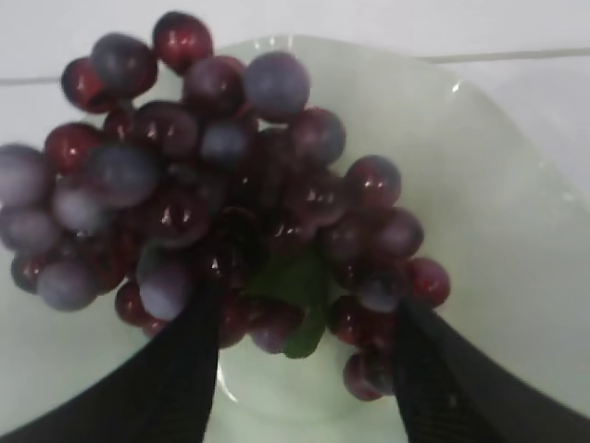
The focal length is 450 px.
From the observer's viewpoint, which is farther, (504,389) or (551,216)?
(551,216)

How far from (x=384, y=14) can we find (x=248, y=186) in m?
0.159

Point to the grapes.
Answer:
(222,194)

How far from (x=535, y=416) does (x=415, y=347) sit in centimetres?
3.2

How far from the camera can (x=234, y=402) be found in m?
0.194

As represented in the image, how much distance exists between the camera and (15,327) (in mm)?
212

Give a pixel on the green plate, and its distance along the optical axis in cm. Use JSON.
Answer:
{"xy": [500, 213], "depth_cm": 18.2}

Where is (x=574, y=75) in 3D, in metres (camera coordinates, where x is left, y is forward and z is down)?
(-0.140, 0.227, -0.073)

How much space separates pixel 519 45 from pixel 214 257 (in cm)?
19.7

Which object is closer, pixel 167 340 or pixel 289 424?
pixel 167 340

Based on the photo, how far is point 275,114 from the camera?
12.9cm

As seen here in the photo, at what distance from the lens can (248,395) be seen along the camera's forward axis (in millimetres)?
194

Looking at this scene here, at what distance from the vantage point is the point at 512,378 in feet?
0.269

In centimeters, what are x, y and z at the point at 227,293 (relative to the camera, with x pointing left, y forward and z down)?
(2.1, 14.3, 2.2)

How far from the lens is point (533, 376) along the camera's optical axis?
173mm

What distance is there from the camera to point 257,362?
19.7cm

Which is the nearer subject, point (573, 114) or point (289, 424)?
point (289, 424)

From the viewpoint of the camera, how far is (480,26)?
239 mm
